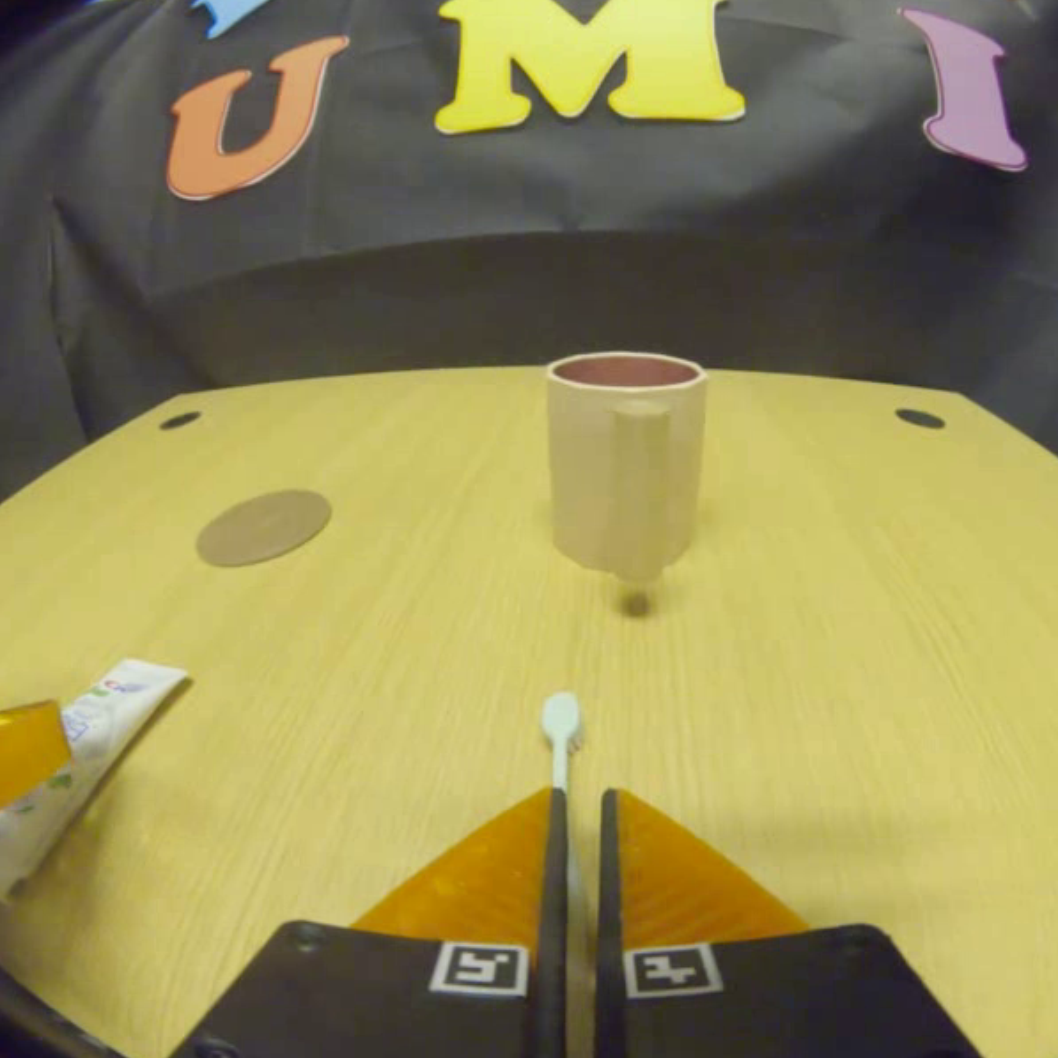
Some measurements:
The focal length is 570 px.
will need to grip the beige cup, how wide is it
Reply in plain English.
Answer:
The span of the beige cup from edge to edge is 68 mm.
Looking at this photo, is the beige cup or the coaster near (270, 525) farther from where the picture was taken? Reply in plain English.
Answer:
Checking the beige cup against the coaster near (270, 525), the farther from the camera turns out to be the coaster.
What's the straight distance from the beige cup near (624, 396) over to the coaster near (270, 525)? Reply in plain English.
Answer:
The distance of the beige cup near (624, 396) from the coaster near (270, 525) is about 253 mm.
